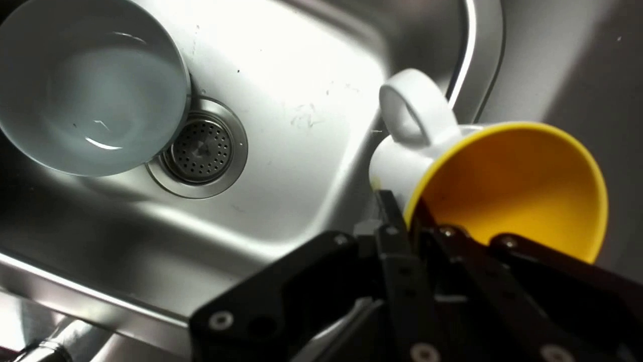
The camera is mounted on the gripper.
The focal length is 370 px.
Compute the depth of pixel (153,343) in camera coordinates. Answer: approximately 289mm
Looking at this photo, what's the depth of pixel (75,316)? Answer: approximately 286mm
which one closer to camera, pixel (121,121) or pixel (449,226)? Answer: pixel (449,226)
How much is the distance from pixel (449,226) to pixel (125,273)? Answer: approximately 314mm
